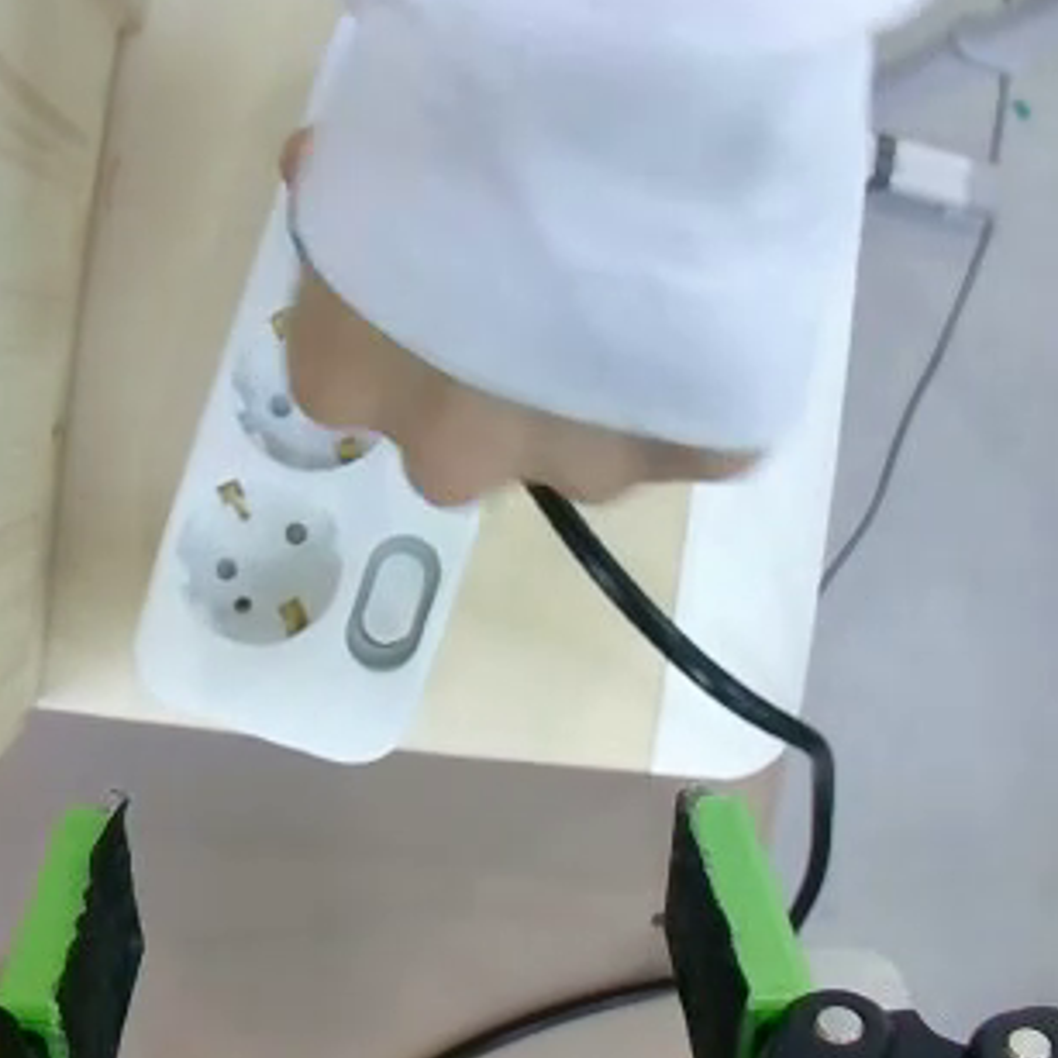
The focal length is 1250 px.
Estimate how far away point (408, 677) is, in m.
0.291
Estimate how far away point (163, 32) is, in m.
0.318
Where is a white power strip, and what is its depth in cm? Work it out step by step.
Pixel: (304, 587)
Edges: (193, 438), (472, 528)
Size in pixels = sqrt((472 - 193)**2 + (528 - 438)**2) = 293 px
Actual size ~ 6.8 cm
Depth = focal length * actual size / size in pixels = 1250 * 6.8 / 293 = 29.0 cm
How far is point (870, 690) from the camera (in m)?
1.339
